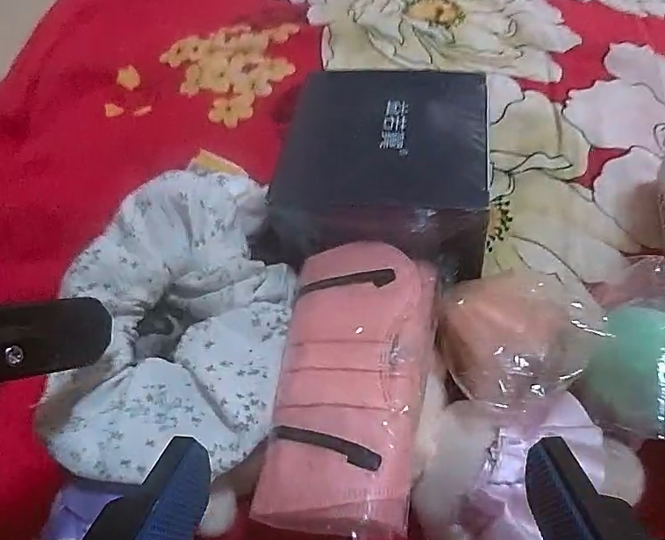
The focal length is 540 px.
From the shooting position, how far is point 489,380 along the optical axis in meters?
0.154

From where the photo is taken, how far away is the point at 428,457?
0.152 metres

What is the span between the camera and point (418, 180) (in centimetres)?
17.2

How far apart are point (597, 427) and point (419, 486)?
2.25 inches

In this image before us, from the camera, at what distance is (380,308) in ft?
0.527

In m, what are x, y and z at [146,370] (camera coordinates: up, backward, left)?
(-0.029, -0.151, 0.055)

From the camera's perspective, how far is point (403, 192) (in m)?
0.170

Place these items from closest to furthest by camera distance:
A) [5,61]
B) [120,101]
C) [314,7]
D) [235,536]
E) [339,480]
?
[339,480] < [235,536] < [120,101] < [314,7] < [5,61]

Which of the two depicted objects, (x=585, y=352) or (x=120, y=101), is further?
(x=120, y=101)

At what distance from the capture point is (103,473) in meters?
0.134

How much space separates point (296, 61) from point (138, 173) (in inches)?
4.32

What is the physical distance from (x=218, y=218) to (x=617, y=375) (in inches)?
5.49

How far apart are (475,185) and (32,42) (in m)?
0.364

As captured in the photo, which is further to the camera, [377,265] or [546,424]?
[377,265]

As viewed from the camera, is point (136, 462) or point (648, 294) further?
point (648, 294)

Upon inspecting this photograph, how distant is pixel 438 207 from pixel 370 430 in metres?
0.072

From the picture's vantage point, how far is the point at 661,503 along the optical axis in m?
0.151

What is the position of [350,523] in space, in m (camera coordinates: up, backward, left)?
(-0.063, -0.124, -0.004)

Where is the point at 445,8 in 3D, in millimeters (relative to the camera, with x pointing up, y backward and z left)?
(164, -305, -67)

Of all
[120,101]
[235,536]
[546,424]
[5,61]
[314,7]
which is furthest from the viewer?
[5,61]

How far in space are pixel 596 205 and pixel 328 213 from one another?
12.6 centimetres

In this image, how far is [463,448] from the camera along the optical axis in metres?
0.149

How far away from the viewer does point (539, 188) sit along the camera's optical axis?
0.230 m
